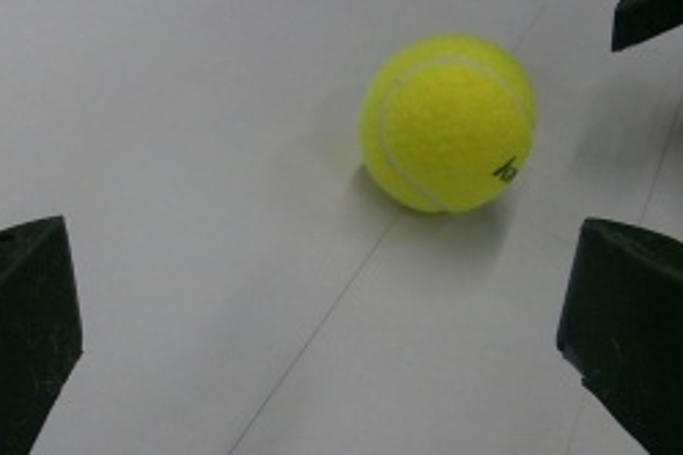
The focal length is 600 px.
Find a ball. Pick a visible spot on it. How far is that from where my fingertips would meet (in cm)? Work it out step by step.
Where the fingertips would meet: at (308, 276), depth ~ 10.8 cm
Ball: at (448, 124), depth ~ 20.2 cm
Forward = object depth - fingertip depth = 20.2 - 10.8 = 9.4 cm
Right of the fingertips ~ 5.2 cm
Down from the fingertips ~ -5.6 cm
Distance = sqrt(forward**2 + right**2 + down**2) = sqrt(9.4**2 + 5.2**2 + (-5.6)**2) = 12.1 cm
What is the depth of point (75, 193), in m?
0.23
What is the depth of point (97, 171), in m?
0.24
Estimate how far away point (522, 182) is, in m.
0.27
